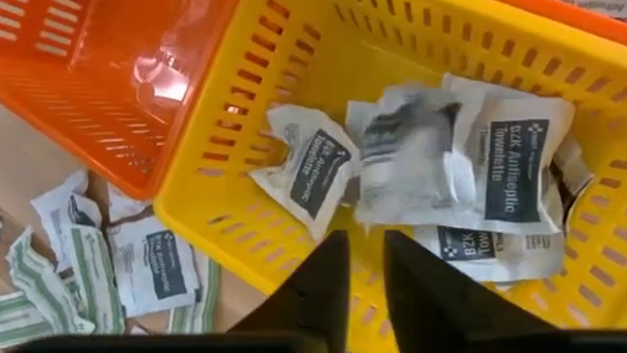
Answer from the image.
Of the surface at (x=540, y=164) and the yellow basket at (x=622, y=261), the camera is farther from the surface at (x=540, y=164).
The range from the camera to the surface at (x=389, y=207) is 151 mm.
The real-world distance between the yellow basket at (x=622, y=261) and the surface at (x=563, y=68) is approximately 59 mm.
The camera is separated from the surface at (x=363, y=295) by 150 mm.
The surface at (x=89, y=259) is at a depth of 239 mm.
